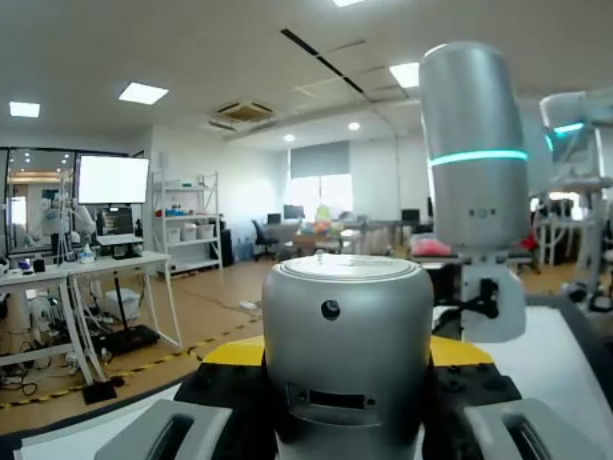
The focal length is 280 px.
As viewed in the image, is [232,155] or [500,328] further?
[232,155]

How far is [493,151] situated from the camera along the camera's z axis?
18.2cm

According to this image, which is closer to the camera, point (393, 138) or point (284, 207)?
point (393, 138)

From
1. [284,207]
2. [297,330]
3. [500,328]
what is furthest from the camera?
[284,207]

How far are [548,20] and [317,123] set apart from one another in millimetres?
3777

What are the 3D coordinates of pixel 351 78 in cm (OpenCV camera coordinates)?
(49.1, -185.9, 306.9)

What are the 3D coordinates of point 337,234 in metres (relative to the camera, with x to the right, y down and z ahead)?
(0.279, 0.036, 2.518)

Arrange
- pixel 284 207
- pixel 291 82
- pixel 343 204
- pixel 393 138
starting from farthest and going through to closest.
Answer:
1. pixel 284 207
2. pixel 343 204
3. pixel 393 138
4. pixel 291 82

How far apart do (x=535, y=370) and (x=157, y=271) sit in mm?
5064

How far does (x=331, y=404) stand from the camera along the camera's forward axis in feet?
0.231

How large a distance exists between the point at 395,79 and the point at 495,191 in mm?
3527

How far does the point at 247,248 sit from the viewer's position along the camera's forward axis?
5958mm

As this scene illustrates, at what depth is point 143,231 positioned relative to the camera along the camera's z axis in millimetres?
4547

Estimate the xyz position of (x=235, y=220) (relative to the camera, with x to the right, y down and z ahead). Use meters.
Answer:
(-1.478, -0.181, 5.715)

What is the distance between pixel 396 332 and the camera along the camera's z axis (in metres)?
0.068

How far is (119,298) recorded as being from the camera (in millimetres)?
1941

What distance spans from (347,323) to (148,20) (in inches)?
107.78

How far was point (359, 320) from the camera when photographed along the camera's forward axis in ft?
0.222

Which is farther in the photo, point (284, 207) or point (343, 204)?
point (284, 207)

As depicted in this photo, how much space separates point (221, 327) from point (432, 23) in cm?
334.2

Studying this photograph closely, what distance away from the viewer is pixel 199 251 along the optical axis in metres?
5.002

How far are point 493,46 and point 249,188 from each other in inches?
203.40

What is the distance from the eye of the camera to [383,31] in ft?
6.690
